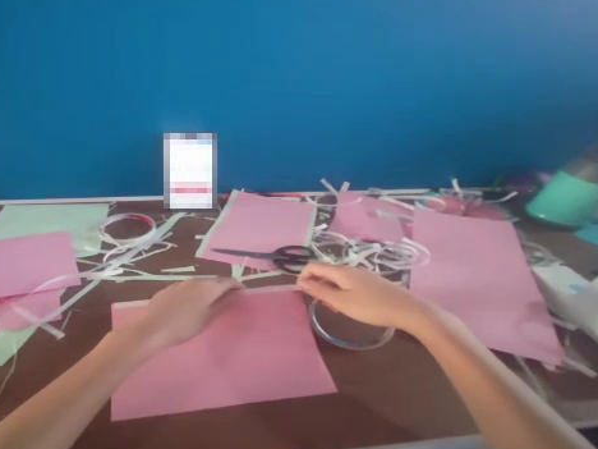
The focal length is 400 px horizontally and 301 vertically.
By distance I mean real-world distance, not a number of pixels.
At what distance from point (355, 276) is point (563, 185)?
1.616 ft

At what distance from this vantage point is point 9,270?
44.6 cm

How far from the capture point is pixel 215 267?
0.530 m

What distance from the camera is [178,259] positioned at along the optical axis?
0.531 m

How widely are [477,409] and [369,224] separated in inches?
14.48

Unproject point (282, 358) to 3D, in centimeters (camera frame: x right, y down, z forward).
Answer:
(-1.9, 18.2, 41.6)

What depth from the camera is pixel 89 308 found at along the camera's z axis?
42.8 centimetres

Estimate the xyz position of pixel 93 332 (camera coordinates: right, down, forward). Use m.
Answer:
(-0.224, 0.158, 0.404)

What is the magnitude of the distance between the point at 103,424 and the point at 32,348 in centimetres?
12.7

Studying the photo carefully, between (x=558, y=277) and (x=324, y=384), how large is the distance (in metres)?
0.382

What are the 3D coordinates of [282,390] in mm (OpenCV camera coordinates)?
(-17, 209, 387)

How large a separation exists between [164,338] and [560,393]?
15.65 inches

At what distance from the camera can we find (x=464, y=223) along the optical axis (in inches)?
26.69

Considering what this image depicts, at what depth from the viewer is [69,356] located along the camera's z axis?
37.5 centimetres

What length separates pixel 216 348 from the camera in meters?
0.405

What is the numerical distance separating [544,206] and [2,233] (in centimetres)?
86.2

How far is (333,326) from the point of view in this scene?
45.7 cm

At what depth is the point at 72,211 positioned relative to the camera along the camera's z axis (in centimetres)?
58.1
